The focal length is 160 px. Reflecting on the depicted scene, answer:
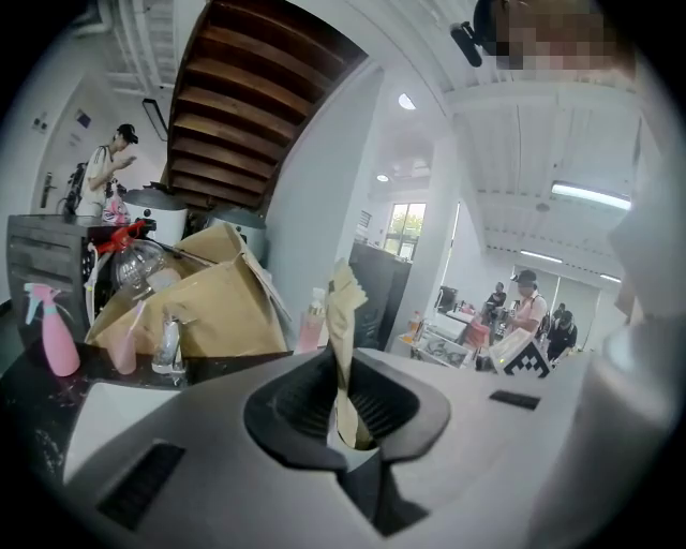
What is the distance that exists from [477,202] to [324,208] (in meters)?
3.38

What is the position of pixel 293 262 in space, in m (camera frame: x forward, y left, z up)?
(1.245, 0.390, 0.075)

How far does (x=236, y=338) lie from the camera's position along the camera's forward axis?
39.7 cm

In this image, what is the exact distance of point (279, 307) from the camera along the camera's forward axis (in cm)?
43.6

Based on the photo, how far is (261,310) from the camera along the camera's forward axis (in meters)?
0.42

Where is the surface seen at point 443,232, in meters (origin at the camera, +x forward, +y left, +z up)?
(1.238, -0.864, 0.339)

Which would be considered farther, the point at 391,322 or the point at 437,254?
the point at 391,322

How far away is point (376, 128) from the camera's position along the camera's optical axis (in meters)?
0.80

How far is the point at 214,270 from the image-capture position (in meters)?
0.31

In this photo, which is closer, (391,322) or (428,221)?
(428,221)

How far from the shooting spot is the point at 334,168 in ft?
3.23

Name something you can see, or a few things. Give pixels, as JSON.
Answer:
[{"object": "brown paper sleeve", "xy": [346, 316]}]

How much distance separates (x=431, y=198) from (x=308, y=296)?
4.552 ft

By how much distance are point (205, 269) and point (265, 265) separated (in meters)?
1.72

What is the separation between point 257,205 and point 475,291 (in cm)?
642.6

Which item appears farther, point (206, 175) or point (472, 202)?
point (472, 202)

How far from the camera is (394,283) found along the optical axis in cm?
141.0

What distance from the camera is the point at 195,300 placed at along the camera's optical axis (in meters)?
0.30
